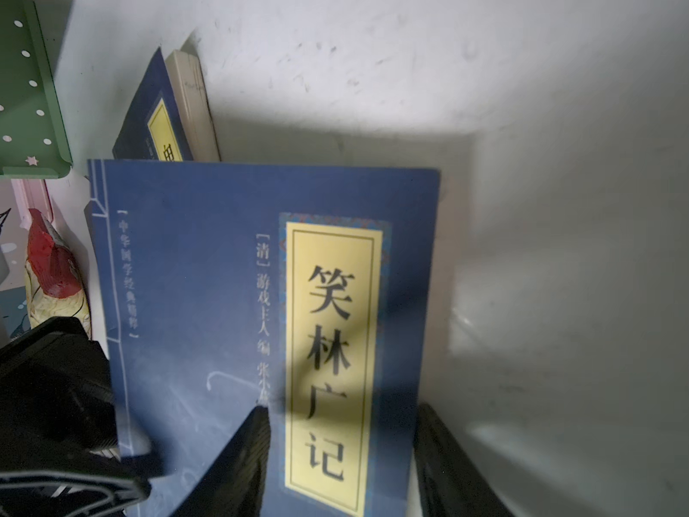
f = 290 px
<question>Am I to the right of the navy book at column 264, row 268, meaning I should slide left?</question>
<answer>yes</answer>
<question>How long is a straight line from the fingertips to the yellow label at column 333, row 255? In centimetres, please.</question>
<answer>5.1 centimetres</answer>
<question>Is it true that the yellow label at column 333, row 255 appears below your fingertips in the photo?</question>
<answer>no</answer>
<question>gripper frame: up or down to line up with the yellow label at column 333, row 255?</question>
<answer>up</answer>
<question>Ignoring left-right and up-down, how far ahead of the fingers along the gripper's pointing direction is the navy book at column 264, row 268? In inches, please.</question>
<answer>0.8 inches</answer>
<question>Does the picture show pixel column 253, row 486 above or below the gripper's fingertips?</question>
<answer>below</answer>
